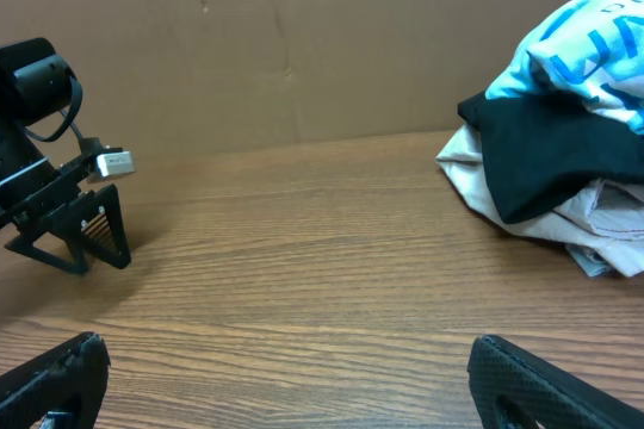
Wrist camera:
Tell me whether the hand should shift up or down, as the wrist camera sees it, to point at the blue cloth near (594, 54).

up

Range to the blue cloth near (594, 54)?

28.1 cm

Need depth of the black garment near (555, 147) from the camera.

29.1 cm

How far is the blue cloth near (594, 54) displaced sideways from the gripper fingers?

22.3 cm to the right

